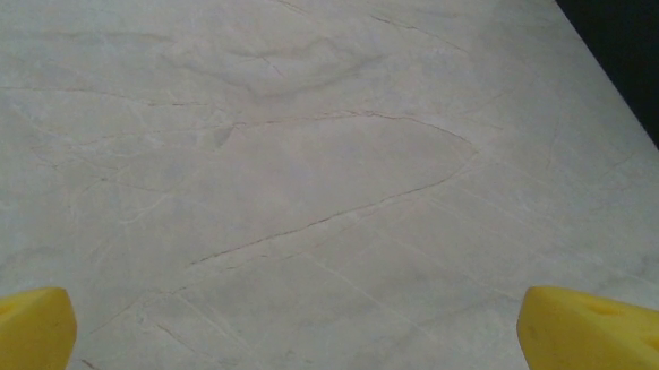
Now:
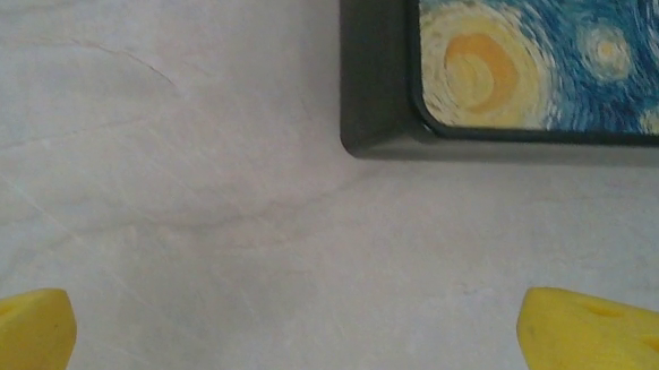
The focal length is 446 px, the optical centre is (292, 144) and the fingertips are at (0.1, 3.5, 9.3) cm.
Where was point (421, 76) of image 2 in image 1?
out of view
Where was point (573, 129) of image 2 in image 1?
out of view
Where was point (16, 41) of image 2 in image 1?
[294, 118]
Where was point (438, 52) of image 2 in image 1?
out of view
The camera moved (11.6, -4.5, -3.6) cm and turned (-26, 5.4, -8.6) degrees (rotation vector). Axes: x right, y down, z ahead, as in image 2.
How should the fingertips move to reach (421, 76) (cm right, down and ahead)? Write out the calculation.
Match in image 1: out of view, so can't triangulate
Depth ≈ 13.8 cm
Right of the camera = (x - centre x) · depth / focal length = (421 - 292) · 13.8 / 446 = 4.0 cm
Down from the camera = (y - centre y) · depth / focal length = (76 - 144) · 13.8 / 446 = -2.1 cm
Offset = (right, down, depth) - fingertips = (4.0, -2.1, 13.8) - (0.1, 3.5, 9.3) = (3.9, -5.6, 4.5) cm
Is that point where the fingertips would close? no
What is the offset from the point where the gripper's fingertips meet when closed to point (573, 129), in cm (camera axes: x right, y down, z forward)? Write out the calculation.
Match in image 1: out of view, so can't triangulate
Depth ≈ 14.4 cm
Right of the camera = (x - centre x) · depth / focal length = (573 - 292) · 14.4 / 446 = 9.1 cm
Down from the camera = (y - centre y) · depth / focal length = (129 - 144) · 14.4 / 446 = -0.5 cm
Offset = (right, down, depth) - fingertips = (9.1, -0.5, 14.4) - (0.1, 3.5, 9.3) = (9.0, -4.0, 5.1) cm
Is that point where the fingertips would close? no
